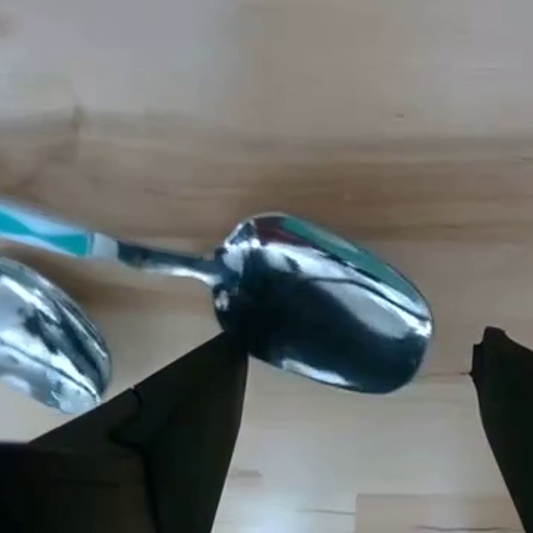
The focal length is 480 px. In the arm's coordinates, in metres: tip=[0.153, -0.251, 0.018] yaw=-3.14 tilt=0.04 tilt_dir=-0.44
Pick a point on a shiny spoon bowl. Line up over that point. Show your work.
Shiny spoon bowl: pixel (324, 323)
Spot straight below the gripper: (362, 339)
Gap right in the picture ≈ -0.009 m
Gap up in the picture ≈ 0.004 m
Picture right, in the arm's axes = (cos(yaw), sin(yaw)) = (cos(-3.14), sin(-3.14)) = (-1.000, -0.002)
Picture up, in the arm's axes = (-sin(yaw), cos(yaw)) = (0.002, -1.000)
Move = gap right × picture right + gap up × picture up = -0.009 × (-1.000, -0.002) + 0.004 × (0.002, -1.000) = (0.009, -0.004) m
Target = tip + move = (0.153, -0.251) + (0.009, -0.004) = (0.162, -0.255) m
Distance to move = √(0.009² + (-0.004)²) = 0.010 m
Lined up before moving (within 0.02 m)? 0.010 < 0.02, so yes
